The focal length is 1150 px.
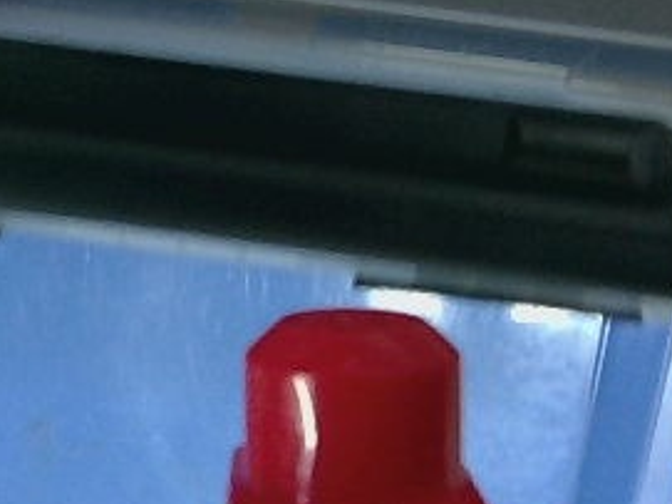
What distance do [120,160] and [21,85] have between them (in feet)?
0.077

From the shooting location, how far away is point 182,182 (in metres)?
0.199

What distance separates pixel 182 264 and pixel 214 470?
0.073 meters

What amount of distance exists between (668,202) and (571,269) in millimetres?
21

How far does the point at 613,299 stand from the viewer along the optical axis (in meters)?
0.205

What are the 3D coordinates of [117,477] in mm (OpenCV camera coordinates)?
(-75, 77, 396)

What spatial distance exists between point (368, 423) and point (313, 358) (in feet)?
0.033

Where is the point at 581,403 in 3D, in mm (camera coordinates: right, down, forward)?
(81, 50, 391)

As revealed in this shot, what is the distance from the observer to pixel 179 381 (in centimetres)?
38.8

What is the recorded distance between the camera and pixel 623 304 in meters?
0.206

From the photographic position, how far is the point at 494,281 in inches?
8.07

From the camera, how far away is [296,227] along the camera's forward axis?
0.201 meters

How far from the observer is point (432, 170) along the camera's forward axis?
202mm

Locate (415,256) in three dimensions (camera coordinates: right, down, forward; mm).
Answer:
(14, 1, 203)

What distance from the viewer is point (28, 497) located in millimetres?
398

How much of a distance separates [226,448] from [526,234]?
21.6 cm

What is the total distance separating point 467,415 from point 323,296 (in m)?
0.063

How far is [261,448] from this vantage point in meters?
0.143
